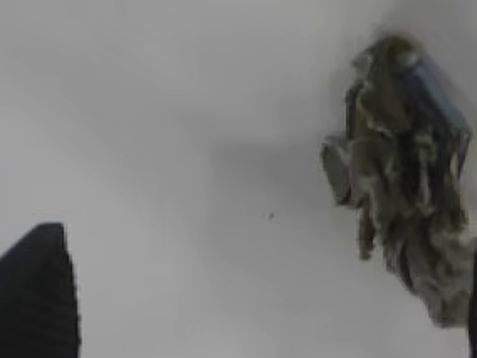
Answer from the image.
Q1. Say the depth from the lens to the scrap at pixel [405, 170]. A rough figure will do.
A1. 14 cm

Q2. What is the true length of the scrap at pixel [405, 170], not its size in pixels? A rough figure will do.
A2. 4 cm

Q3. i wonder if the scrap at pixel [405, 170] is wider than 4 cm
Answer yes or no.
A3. no

